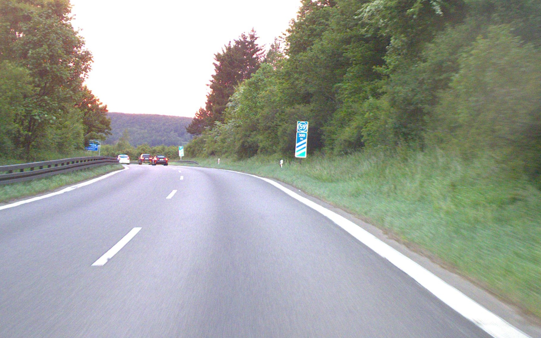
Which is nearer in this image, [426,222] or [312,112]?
[426,222]

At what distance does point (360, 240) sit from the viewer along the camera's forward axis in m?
16.5

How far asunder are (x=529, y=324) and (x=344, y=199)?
688 inches

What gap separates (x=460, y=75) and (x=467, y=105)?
3642 mm

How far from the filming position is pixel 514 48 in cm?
2939

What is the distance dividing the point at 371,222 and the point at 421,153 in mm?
15369

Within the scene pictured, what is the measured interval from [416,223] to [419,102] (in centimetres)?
2039

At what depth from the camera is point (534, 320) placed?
9.31 m

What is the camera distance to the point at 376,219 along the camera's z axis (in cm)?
2042

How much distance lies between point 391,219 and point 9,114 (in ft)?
88.6

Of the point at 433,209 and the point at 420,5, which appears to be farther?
the point at 420,5

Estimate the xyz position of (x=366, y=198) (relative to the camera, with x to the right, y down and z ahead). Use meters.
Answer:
(2.26, 0.70, 24.22)

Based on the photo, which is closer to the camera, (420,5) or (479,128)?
(479,128)

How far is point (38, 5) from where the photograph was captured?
183 ft

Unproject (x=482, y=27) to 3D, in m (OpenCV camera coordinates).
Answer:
(7.49, -4.96, 36.20)

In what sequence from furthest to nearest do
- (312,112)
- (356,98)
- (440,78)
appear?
(312,112)
(356,98)
(440,78)

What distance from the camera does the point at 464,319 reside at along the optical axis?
920 cm

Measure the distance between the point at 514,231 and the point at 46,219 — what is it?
11092 mm

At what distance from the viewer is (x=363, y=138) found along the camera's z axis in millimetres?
52956

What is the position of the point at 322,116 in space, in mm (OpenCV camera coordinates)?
(3491, -3514, 68789)

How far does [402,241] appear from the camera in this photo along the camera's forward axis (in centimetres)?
1673

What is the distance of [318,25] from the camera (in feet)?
244

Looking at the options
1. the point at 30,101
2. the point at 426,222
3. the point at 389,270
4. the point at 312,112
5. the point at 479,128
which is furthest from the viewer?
the point at 312,112
